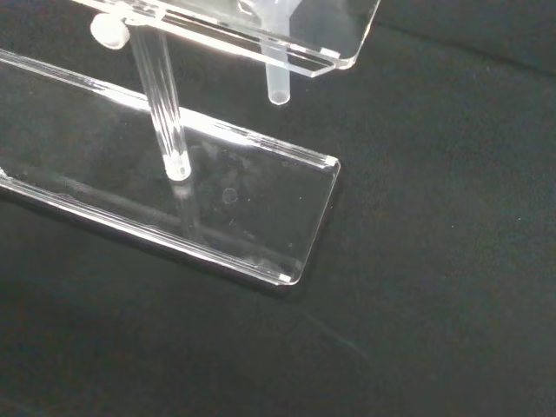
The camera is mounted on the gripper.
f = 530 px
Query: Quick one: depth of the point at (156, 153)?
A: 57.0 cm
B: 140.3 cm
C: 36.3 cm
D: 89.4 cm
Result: C
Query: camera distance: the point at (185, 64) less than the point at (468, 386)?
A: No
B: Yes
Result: A
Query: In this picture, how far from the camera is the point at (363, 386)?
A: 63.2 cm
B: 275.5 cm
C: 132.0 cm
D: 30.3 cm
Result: D
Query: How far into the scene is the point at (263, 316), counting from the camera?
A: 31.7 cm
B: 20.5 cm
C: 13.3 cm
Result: A
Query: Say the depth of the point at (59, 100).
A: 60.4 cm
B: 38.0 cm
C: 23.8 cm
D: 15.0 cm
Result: B
